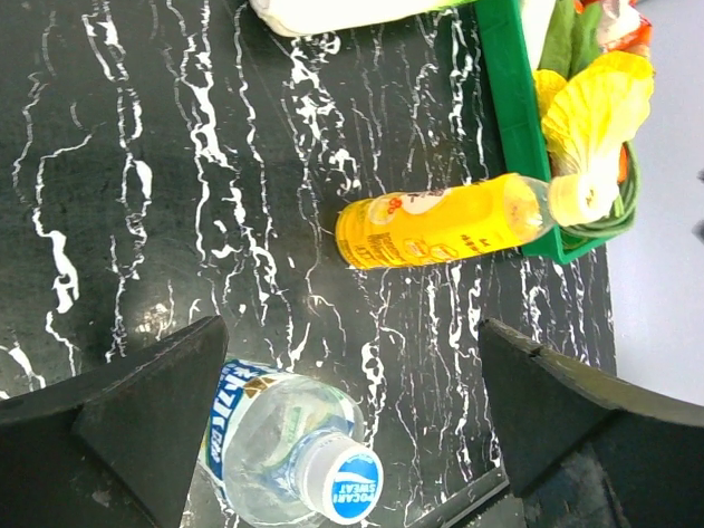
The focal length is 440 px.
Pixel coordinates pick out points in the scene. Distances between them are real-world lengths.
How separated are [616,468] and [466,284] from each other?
0.47m

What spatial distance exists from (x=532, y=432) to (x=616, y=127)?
50.5 cm

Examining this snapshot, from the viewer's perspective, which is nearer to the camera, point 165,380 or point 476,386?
point 165,380

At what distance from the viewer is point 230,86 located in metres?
0.35

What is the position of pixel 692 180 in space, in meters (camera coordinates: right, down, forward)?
(0.574, -0.141, 0.724)

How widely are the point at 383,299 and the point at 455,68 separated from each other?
307 millimetres

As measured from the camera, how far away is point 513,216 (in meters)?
0.28

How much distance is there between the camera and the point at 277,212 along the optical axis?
37.6 cm

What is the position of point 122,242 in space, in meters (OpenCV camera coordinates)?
(-0.160, -0.015, 0.301)

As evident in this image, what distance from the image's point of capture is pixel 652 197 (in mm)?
772

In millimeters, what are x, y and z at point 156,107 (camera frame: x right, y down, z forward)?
(-144, -115, 320)

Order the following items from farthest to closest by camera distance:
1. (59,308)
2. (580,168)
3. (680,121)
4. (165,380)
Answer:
(680,121) > (580,168) > (59,308) > (165,380)

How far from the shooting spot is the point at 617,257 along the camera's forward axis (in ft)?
2.65

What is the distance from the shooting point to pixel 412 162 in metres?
0.48

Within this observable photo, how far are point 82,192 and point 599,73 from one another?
1.641 ft

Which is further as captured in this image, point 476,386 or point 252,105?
point 476,386

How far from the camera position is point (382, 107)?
0.46 m

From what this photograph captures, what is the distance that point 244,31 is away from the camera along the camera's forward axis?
36.5 cm

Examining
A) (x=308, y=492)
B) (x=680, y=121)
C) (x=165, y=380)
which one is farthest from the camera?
(x=680, y=121)

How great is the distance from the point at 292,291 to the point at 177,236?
10.7 cm

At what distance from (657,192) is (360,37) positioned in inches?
24.84

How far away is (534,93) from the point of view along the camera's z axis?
52.3cm
